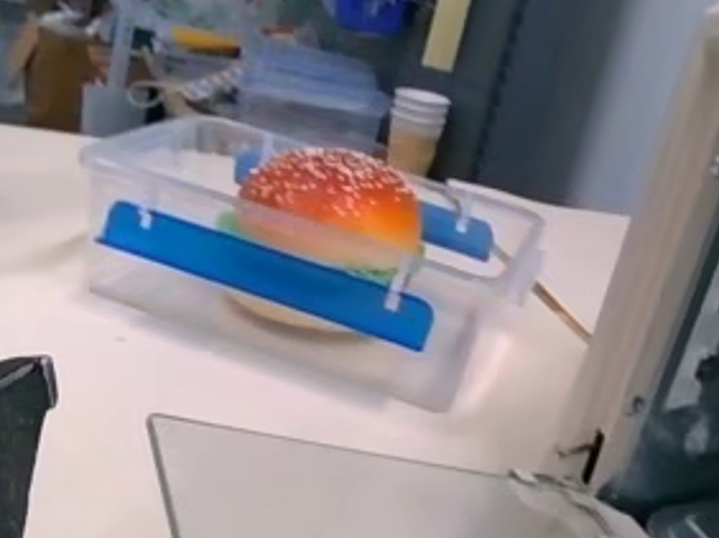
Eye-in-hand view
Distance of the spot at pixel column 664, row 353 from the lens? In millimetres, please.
Looks like 322 mm.
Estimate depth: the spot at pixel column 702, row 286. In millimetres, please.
316 mm, roughly.
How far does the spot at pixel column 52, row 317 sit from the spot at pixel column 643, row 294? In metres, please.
Somewhere around 0.277 m.
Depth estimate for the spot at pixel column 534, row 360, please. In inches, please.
It's about 21.3 in away.
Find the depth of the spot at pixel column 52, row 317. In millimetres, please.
Estimated at 469 mm.
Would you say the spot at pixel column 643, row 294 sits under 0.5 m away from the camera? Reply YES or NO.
YES
